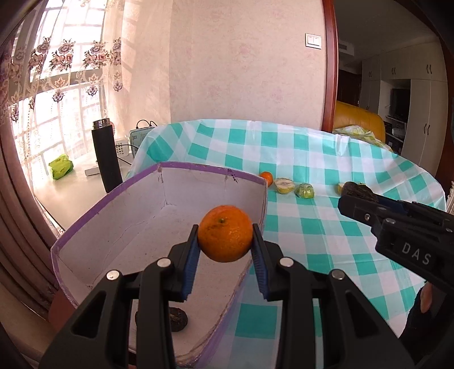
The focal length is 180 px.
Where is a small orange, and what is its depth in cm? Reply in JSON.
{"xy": [224, 236], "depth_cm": 9.7}
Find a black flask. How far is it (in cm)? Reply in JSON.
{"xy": [103, 130], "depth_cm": 36.2}
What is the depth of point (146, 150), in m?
0.368
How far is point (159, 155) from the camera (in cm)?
39.2
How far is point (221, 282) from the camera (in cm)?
25.7
